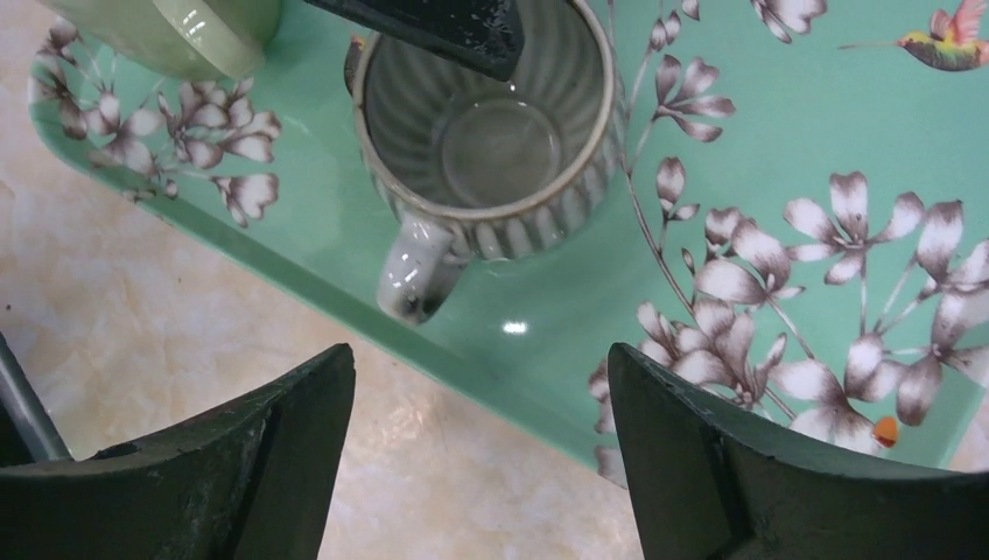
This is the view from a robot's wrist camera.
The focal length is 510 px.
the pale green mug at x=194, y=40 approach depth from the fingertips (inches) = 3.8
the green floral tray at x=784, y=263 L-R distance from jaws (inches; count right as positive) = 5.3
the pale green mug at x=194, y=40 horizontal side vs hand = left
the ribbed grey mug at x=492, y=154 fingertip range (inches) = 4.7
